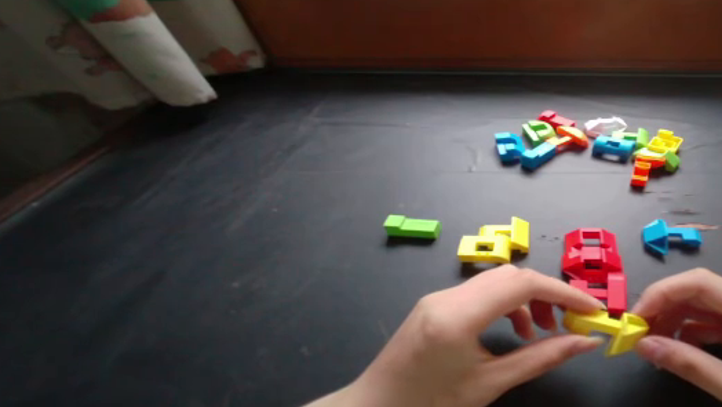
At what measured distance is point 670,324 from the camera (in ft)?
0.650

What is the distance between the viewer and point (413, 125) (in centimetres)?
47.2

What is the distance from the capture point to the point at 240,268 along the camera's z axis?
370mm

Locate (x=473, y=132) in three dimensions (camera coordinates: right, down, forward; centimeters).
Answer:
(10.8, -9.6, 43.6)

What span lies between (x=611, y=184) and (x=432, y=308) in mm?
229

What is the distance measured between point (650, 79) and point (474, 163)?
0.301 meters

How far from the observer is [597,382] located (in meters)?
0.220

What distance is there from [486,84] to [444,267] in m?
0.346

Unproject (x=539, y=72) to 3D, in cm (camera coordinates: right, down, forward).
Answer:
(22.4, -23.5, 53.1)

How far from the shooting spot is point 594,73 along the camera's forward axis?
497 mm

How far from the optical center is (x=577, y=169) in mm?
355

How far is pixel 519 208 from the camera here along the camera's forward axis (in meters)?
0.336

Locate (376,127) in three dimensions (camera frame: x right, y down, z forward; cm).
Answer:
(1.5, -10.7, 48.5)

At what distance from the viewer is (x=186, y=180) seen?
1.571ft

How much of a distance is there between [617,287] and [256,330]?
0.226 meters

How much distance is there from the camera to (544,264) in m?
0.289
